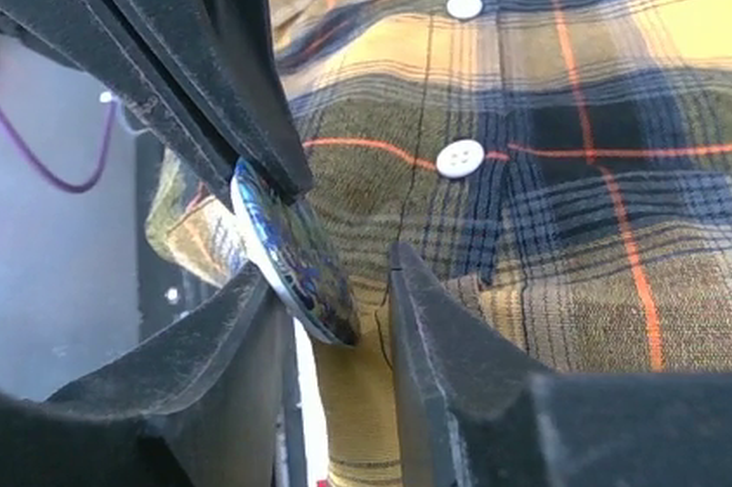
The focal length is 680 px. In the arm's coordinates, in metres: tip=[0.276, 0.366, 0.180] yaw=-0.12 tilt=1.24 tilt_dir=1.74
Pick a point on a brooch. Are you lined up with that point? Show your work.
Brooch: pixel (295, 255)
Going straight down, the gripper lands at: (337, 258)
Gap right in the picture ≈ 0.009 m, ignoring height (the point only appears left of the landing spot because of the viewpoint)
Gap up in the picture ≈ -0.002 m
Picture right, in the arm's axes = (cos(yaw), sin(yaw)) = (cos(-0.12), sin(-0.12)) = (0.993, -0.120)
Picture up, in the arm's axes = (-sin(yaw), cos(yaw)) = (0.120, 0.993)
Move = gap right · picture right + gap up · picture up = 0.009 · (0.993, -0.120) + (-0.002) · (0.120, 0.993) = (0.009, -0.003) m
Goal = tip + move = (0.276, 0.366) + (0.009, -0.003) = (0.285, 0.363) m
Distance to move = √(0.009² + (-0.003)²) = 0.009 m
Lined up (within 0.02 m)? 0.009 < 0.02, so yes
